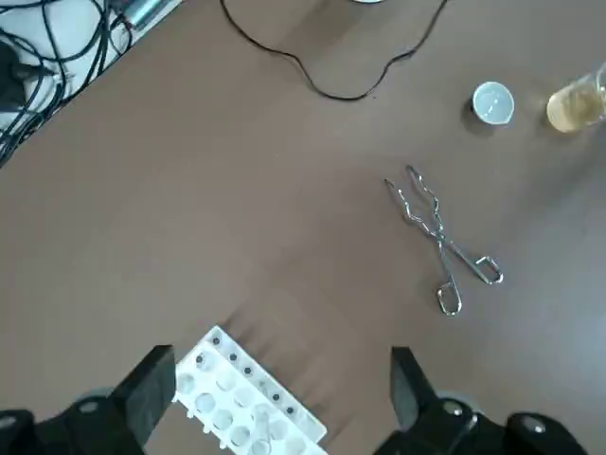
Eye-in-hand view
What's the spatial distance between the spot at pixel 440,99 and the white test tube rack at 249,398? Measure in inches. 20.0 inches.
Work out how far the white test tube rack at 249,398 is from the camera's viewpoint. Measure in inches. 16.8 inches.
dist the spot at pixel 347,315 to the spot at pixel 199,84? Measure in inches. 15.8 inches.
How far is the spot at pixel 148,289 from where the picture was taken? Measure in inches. 20.2 inches.
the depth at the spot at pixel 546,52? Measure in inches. 23.4 inches.
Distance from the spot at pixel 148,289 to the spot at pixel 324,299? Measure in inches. 9.8 inches.
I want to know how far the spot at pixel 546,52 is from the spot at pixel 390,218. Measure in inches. 15.0 inches.
